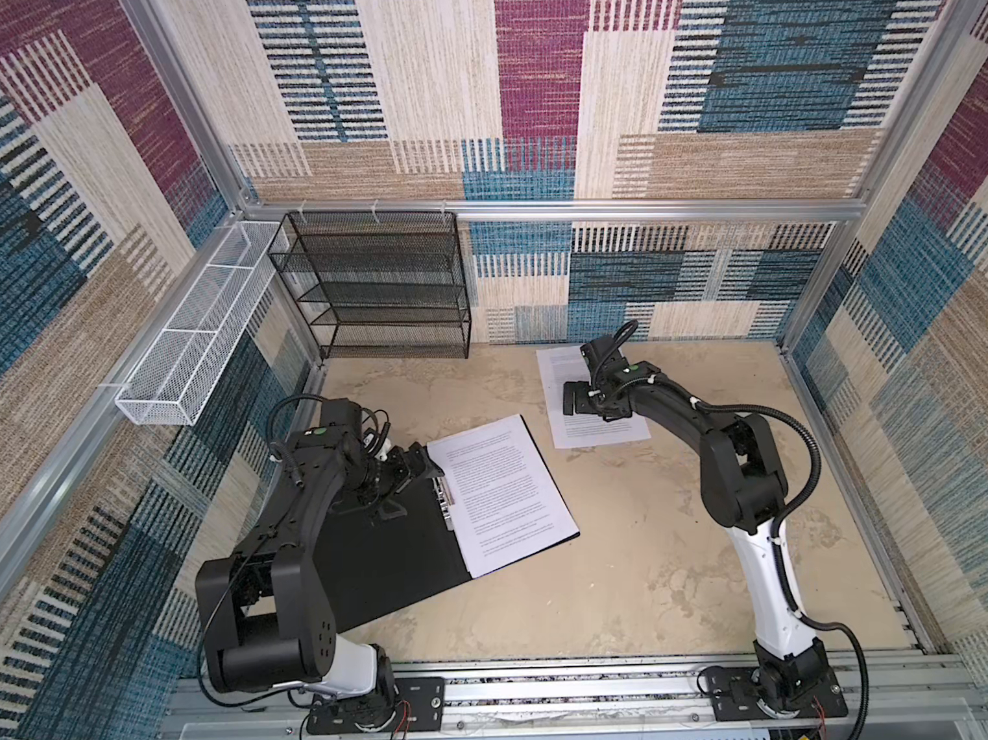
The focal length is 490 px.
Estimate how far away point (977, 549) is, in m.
0.744
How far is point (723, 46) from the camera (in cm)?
77.0
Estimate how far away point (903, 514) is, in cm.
89.9
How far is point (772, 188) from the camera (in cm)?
96.3
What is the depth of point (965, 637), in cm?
77.6
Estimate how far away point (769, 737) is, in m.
0.723
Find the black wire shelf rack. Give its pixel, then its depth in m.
(368, 284), 1.123 m
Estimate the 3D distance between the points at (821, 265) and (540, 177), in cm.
64.4
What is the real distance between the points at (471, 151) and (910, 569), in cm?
109.2
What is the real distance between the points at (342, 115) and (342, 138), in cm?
4.1
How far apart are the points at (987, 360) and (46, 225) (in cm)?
125.1
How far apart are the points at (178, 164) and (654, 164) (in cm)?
81.4
